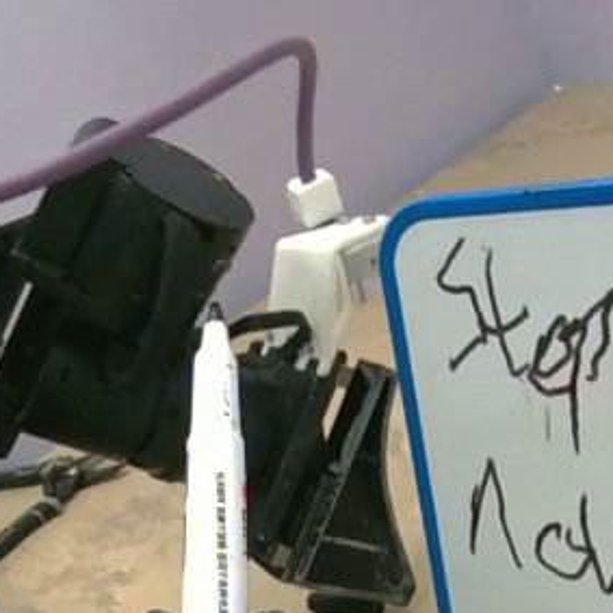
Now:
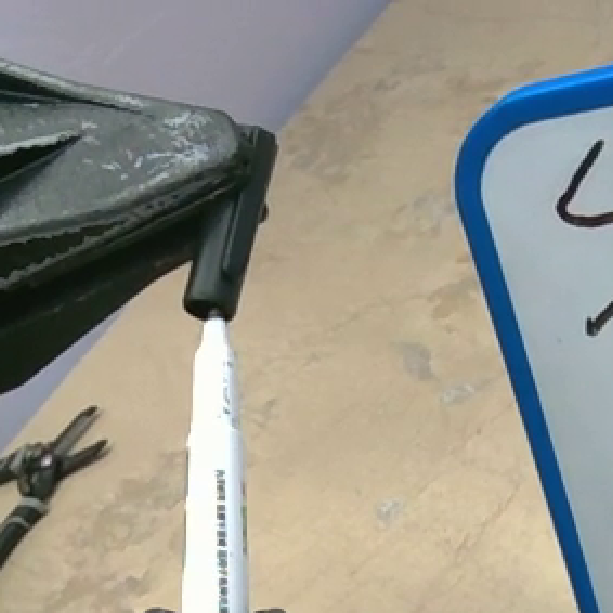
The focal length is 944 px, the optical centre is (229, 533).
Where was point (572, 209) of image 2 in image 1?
[445, 280]
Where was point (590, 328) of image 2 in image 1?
[451, 365]
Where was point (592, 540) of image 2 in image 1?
[446, 534]
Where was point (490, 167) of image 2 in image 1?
[400, 247]
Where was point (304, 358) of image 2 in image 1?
hidden
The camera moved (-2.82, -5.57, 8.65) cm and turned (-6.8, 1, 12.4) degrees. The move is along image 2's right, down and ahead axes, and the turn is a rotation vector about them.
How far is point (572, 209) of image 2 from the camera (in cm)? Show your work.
In image 1: (445, 280)
Lens distortion: small
Corrected for the turn = (445, 280) rotated by (6.8, -1, -12.4) degrees = (363, 116)
Parallax in x = 363 - 572 = -209 px
Pixels from centre = 363 - 229 = 134 px
Depth = (focal length * move right - pixels from centre * move ahead) / parallax = (944 * (-2.82) - 134 * 8.65) / (-209) = (-2662.08 - 1159.1) / (-209) = -3821.18 / (-209) = 18.3 cm
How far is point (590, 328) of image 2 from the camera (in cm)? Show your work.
In image 1: (451, 365)
Lens distortion: small
Corrected for the turn = (451, 365) rotated by (6.8, -1, -12.4) degrees = (386, 204)
Parallax in x = 386 - 590 = -204 px
Pixels from centre = 386 - 229 = 157 px
Depth = (focal length * move right - pixels from centre * move ahead) / parallax = (944 * (-2.82) - 157 * 8.65) / (-204) = (-2662.08 - 1358.05) / (-204) = -4020.13 / (-204) = 19.7 cm
